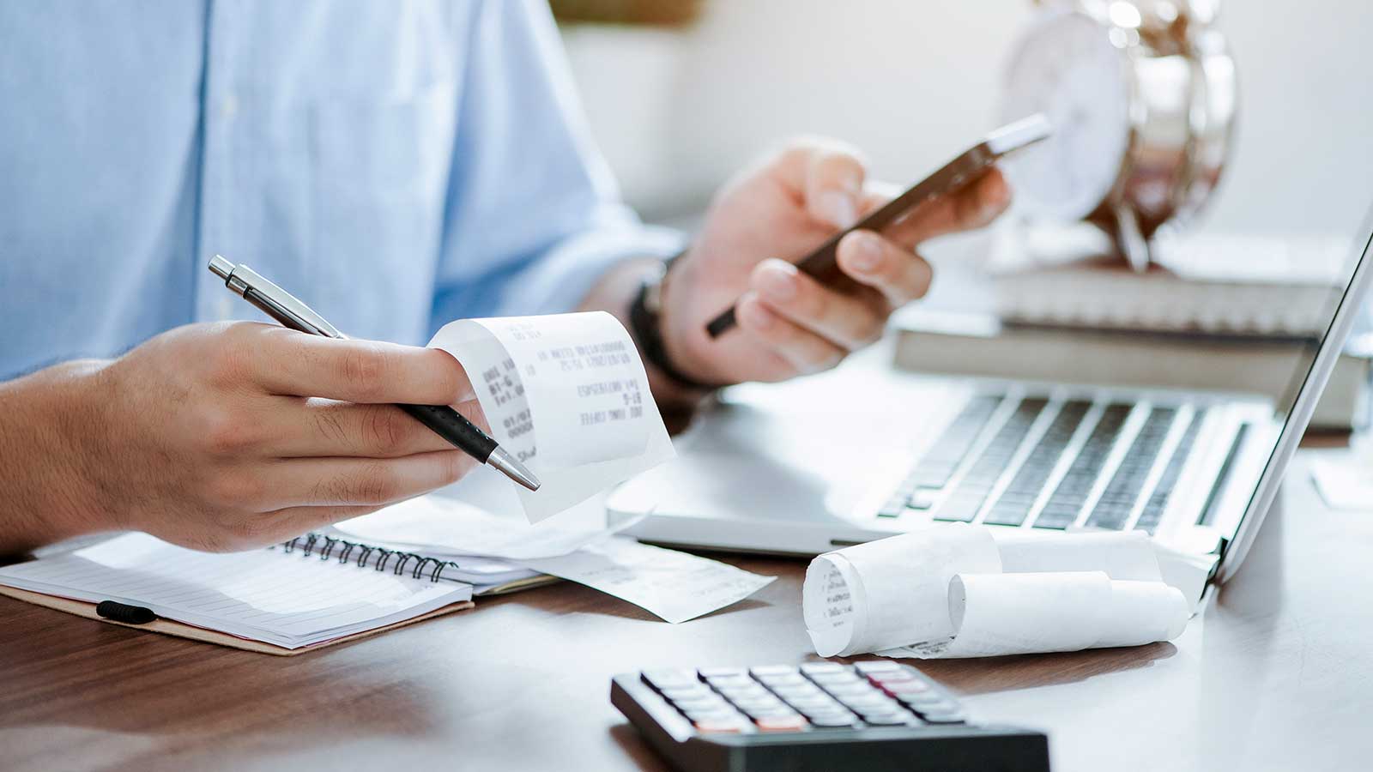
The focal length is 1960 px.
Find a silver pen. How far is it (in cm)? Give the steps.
Pixel: (323, 327)
Endpoints: (210, 258), (537, 486)
Span in the image = √((537 − 210)² + (486 − 258)²) = 399 px
Actual span ≈ 12.2 cm
Distance from the camera = focal length × actual span ÷ span in the image = 1960 × 12.2 ÷ 399 = 59.9 cm
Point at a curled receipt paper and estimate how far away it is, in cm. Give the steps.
Pixel: (994, 594)
Endpoints: (805, 600), (1203, 580)
Span in the image = √((1203 − 805)² + (600 − 580)²) = 399 px
Actual span ≈ 11.8 cm
Distance from the camera = focal length × actual span ÷ span in the image = 1960 × 11.8 ÷ 399 = 58.0 cm
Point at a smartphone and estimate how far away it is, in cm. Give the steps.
Pixel: (912, 200)
Endpoints: (709, 334), (1043, 117)
Span in the image = √((1043 − 709)² + (334 − 117)²) = 398 px
Actual span ≈ 15.8 cm
Distance from the camera = focal length × actual span ÷ span in the image = 1960 × 15.8 ÷ 398 = 77.8 cm
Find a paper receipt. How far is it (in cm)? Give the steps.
Pixel: (656, 577)
Endpoints: (522, 561), (766, 586)
Span in the image = √((766 − 522)² + (586 − 561)²) = 245 px
Actual span ≈ 8.1 cm
Distance from the camera = focal length × actual span ÷ span in the image = 1960 × 8.1 ÷ 245 = 64.8 cm
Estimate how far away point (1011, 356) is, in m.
1.027
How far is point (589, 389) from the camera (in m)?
0.580
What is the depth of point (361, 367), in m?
0.571
